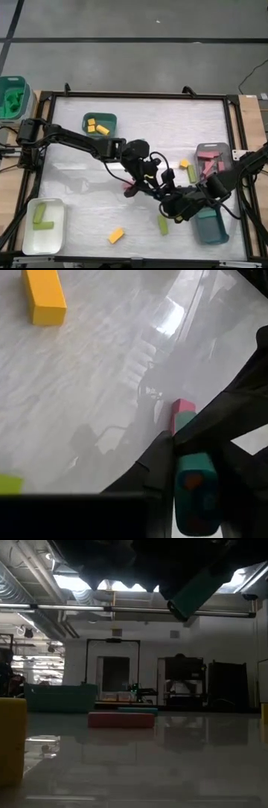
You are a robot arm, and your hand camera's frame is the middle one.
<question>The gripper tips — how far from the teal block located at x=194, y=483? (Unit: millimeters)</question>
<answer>34 millimetres</answer>
